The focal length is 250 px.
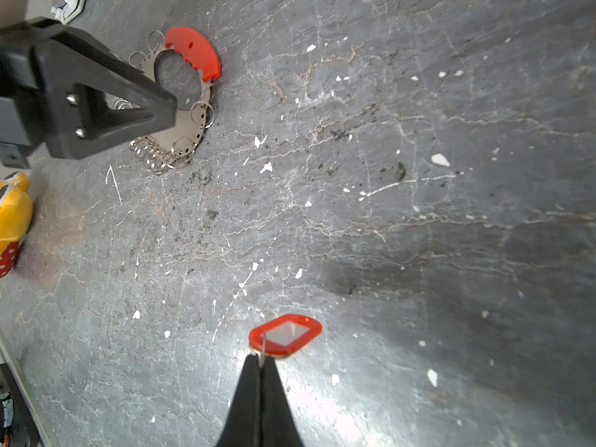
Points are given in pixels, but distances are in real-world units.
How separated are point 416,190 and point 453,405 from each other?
0.100 m

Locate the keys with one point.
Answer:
[285, 334]

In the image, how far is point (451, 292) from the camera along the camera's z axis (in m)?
0.138

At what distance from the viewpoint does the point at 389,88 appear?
0.541 feet

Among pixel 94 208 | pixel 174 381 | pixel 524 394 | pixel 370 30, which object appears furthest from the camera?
pixel 94 208

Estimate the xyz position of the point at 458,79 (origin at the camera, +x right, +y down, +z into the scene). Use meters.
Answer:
(0.085, -0.073, 0.151)

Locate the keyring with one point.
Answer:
(186, 133)

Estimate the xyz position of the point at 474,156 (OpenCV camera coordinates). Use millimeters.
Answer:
(88, -32, 143)

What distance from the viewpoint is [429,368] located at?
5.38 inches

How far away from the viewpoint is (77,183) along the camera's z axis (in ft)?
1.122

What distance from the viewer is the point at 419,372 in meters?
0.138

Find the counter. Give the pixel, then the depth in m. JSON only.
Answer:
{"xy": [422, 232], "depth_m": 0.147}

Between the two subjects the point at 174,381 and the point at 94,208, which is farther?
the point at 94,208

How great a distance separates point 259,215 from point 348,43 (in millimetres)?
129

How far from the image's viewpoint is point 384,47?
17.0 centimetres

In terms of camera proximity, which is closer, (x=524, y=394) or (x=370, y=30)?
(x=524, y=394)

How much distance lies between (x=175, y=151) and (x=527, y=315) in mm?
278

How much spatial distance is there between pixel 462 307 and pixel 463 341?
15 mm

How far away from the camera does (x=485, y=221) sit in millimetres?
137

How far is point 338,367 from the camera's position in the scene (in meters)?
0.154
